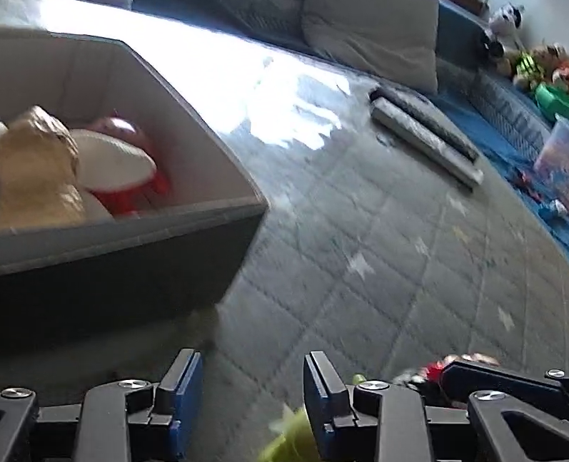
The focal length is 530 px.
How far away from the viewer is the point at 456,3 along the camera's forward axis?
8.431 ft

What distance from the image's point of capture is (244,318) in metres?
0.290

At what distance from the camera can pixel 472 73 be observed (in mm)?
2328

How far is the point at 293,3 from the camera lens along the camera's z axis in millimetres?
1927

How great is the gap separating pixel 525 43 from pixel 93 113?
251.1 centimetres

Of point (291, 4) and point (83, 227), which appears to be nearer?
point (83, 227)

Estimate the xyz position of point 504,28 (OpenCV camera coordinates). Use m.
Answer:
(1.091, -0.994, 2.322)

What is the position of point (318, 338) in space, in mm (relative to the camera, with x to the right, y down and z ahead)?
(20, 62, 305)

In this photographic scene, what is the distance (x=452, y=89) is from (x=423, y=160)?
1.896 meters

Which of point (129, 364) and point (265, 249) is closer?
point (129, 364)

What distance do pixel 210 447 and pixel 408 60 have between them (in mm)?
2001

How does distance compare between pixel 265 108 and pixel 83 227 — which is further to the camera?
pixel 265 108

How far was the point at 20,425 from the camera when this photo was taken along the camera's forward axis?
0.078 metres

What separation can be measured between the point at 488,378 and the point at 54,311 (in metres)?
0.176

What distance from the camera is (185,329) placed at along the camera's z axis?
265 mm

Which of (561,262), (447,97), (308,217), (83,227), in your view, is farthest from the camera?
(447,97)

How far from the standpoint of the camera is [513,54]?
2248mm

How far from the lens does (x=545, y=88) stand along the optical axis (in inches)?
78.48

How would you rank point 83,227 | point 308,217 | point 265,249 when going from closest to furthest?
point 83,227, point 265,249, point 308,217

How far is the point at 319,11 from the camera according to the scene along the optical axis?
1.916 metres

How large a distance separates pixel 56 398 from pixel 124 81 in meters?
0.220

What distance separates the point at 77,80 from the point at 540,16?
2.546 m

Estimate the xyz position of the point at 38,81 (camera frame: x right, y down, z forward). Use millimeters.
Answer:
(-164, -101, 319)
